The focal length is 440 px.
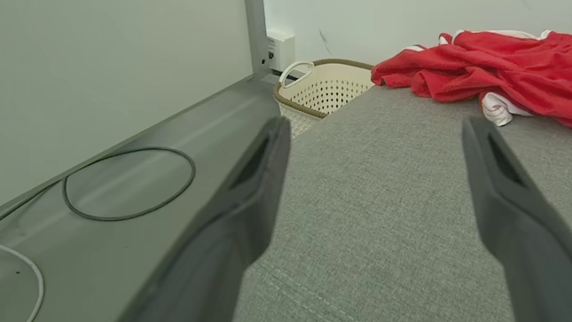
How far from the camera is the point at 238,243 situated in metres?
0.082

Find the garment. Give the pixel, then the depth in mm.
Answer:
(531, 76), 322 mm

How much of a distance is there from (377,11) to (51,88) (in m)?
0.589

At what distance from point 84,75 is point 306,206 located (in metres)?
0.589

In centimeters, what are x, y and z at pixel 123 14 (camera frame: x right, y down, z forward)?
(-28.0, -25.4, 77.4)

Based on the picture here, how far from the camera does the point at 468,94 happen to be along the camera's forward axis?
0.368 metres

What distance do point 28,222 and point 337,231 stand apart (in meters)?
0.719

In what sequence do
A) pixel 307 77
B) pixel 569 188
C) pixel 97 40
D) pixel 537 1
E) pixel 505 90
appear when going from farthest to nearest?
pixel 307 77 > pixel 97 40 > pixel 537 1 > pixel 505 90 > pixel 569 188

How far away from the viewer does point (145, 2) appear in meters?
0.792

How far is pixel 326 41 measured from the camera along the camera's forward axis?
0.978 metres

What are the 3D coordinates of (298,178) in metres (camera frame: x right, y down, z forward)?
(0.010, 0.013, 0.354)

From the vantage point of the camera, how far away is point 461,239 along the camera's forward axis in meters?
0.271

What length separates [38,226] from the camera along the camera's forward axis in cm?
83.7

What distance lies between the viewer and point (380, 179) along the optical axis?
329 millimetres

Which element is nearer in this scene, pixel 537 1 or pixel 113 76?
pixel 537 1

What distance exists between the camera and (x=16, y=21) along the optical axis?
662mm

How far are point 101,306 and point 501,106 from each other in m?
0.592

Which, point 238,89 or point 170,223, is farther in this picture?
point 238,89
